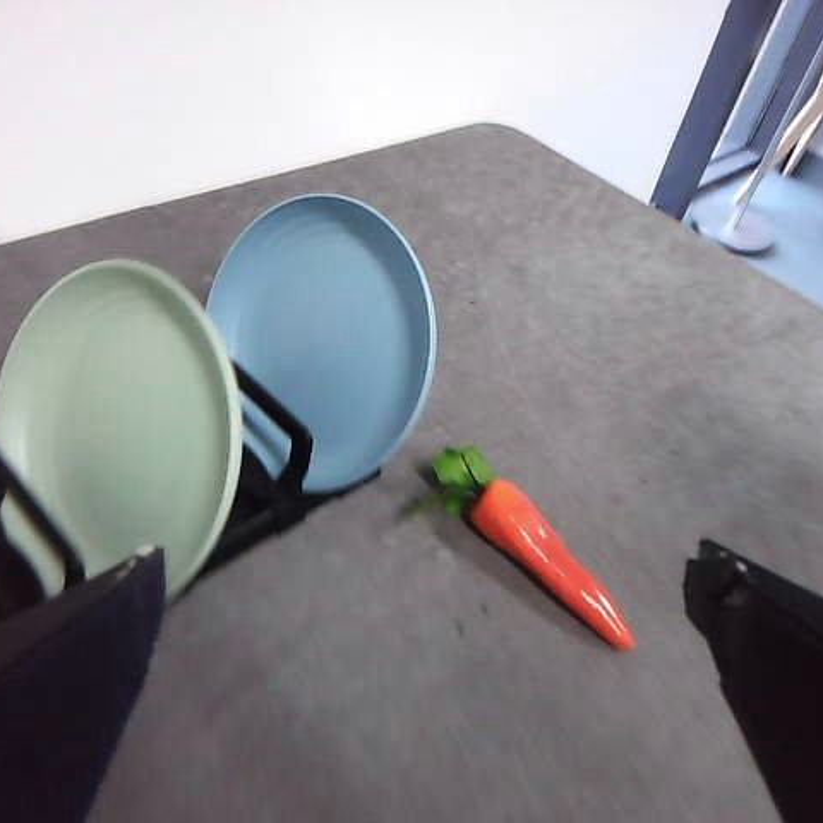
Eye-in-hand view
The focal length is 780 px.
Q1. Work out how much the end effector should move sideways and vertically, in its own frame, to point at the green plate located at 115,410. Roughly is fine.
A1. 8in left; 4in down.

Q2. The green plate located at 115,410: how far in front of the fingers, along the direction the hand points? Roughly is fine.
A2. Approx. 13in.

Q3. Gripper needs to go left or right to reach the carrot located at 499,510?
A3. Right.

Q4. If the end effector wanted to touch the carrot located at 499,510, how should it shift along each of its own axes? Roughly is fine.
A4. 2in right; 7in down; 15in forward.

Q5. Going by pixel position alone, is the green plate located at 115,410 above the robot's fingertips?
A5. Yes.

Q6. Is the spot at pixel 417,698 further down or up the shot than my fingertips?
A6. Down.

